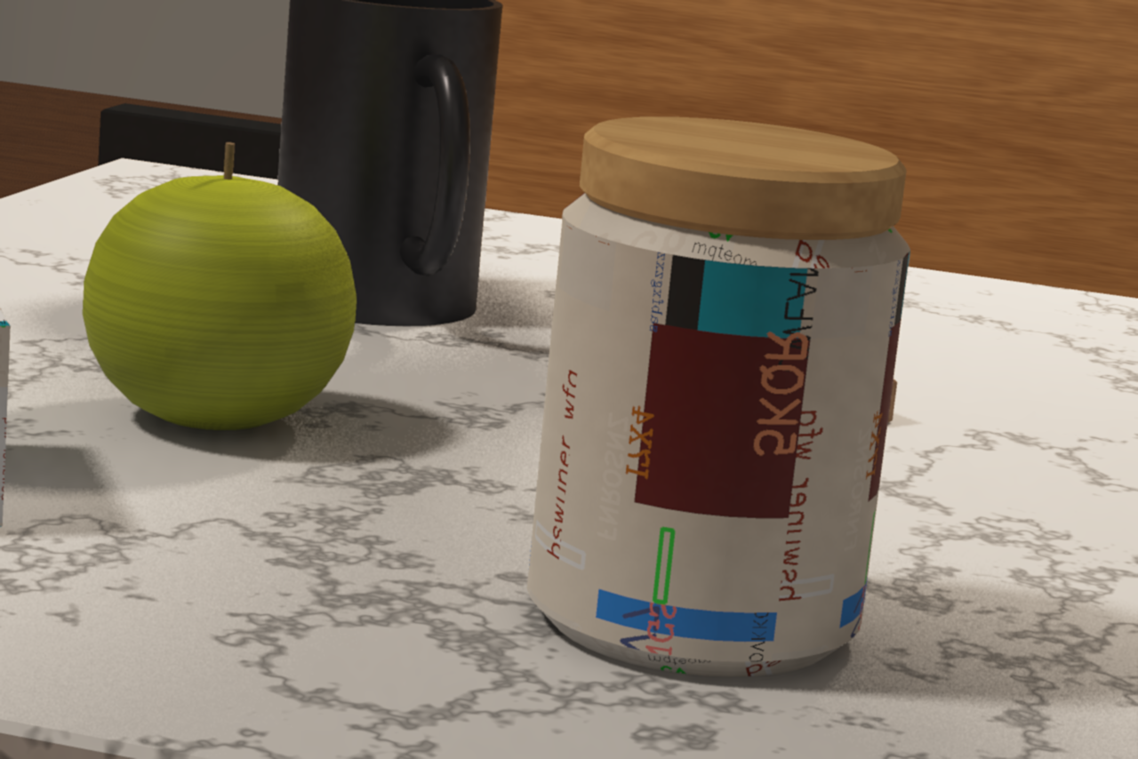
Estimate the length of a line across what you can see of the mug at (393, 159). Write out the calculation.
True size ~ 7.3 cm
Endpoints: (279, 152), (488, 166)
Size in the image = sqrt((488 - 279)**2 + (166 - 152)**2) = 209 px
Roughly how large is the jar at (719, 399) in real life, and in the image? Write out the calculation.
True size ~ 13.1 cm
Endpoints: (692, 673), (747, 121)
Size in the image = sqrt((747 - 692)**2 + (673 - 121)**2) = 555 px
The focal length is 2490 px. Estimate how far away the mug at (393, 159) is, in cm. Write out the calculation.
Depth = focal length * true size / size in the image = 2490 * 7.3 / 209 = 87.0 cm
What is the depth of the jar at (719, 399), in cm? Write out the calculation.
Depth = focal length * true size / size in the image = 2490 * 13.1 / 555 = 58.8 cm
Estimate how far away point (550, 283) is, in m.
0.95
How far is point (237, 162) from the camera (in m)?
3.64
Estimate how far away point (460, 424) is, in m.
0.75
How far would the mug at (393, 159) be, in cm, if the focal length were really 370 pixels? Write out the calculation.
Depth = focal length * true size / size in the image = 370 * 7.3 / 209 = 12.9 cm
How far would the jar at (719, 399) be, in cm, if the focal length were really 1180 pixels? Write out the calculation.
Depth = focal length * true size / size in the image = 1180 * 13.1 / 555 = 27.9 cm
